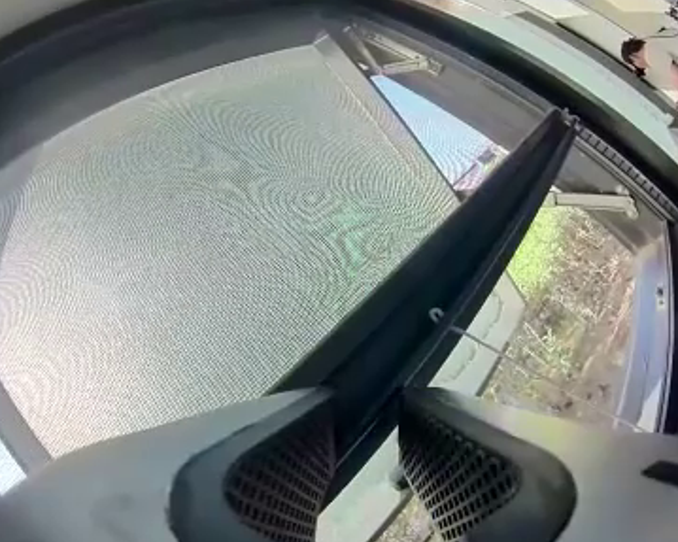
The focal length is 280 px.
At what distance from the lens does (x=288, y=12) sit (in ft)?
1.42

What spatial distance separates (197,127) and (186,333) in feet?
1.04

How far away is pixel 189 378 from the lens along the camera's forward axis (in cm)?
34.3

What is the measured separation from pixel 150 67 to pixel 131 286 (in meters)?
0.34

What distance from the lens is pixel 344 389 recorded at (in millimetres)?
109

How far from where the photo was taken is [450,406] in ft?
0.26

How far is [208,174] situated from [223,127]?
0.309ft

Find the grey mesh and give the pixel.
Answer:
(191, 238)

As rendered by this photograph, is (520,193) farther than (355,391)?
Yes

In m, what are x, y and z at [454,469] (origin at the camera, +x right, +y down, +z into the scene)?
(0.032, 0.058, 0.070)

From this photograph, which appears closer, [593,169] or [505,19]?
[593,169]

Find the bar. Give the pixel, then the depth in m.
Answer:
(486, 238), 0.137 m

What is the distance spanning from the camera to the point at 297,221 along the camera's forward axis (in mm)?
447

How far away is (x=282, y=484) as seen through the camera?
73 mm

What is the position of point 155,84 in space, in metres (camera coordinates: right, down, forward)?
(-0.315, -0.306, 0.383)

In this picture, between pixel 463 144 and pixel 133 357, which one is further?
pixel 463 144

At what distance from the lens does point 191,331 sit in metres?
0.36

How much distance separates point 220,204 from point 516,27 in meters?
2.10

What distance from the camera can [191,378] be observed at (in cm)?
34.4
